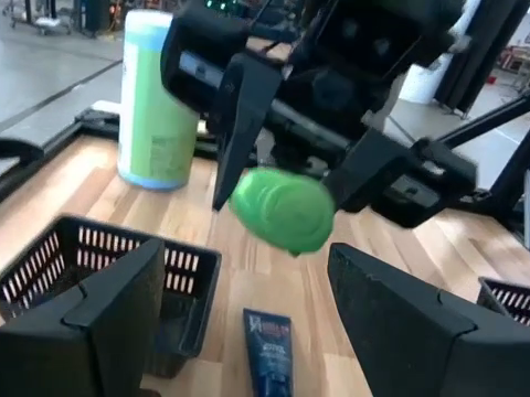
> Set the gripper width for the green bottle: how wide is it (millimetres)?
23mm
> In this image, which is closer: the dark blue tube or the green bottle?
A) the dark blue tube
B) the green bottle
B)
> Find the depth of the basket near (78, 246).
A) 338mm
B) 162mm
A)
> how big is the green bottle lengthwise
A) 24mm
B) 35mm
B)
